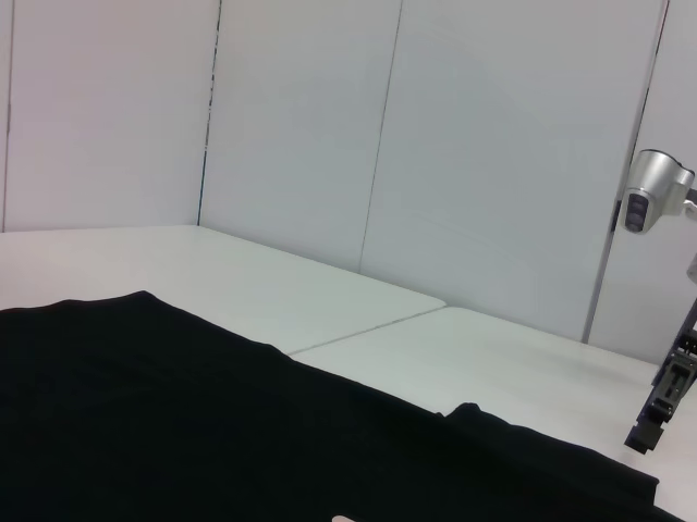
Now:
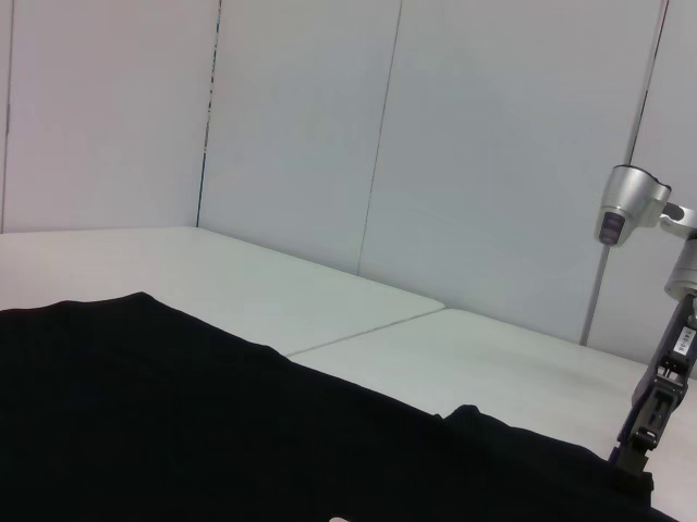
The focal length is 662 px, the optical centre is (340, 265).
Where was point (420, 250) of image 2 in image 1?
[421, 249]
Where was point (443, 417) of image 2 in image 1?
[445, 415]
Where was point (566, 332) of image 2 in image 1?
[568, 330]
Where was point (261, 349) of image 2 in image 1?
[264, 348]
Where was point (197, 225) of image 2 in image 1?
[198, 224]
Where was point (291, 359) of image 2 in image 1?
[293, 358]
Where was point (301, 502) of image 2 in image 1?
[304, 502]
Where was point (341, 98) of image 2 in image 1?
[342, 96]
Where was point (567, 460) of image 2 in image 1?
[570, 459]
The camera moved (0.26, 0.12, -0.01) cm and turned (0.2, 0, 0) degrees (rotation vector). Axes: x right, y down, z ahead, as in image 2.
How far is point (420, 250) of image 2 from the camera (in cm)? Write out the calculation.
Match in image 1: (421, 249)
Lens distortion: small
Corrected for the turn = (421, 249) rotated by (-0.2, 0, 0) degrees = (421, 251)
Shift in x = 421 - 420 = 1 px, too small to triangulate
Depth ≈ 105.9 cm
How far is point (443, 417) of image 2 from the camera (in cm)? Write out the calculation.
Match in image 1: (445, 415)
Lens distortion: small
Corrected for the turn = (445, 415) rotated by (-0.2, 0, 0) degrees = (445, 417)
Shift in x = 445 - 443 = 2 px, too small to triangulate
Depth ≈ 60.8 cm
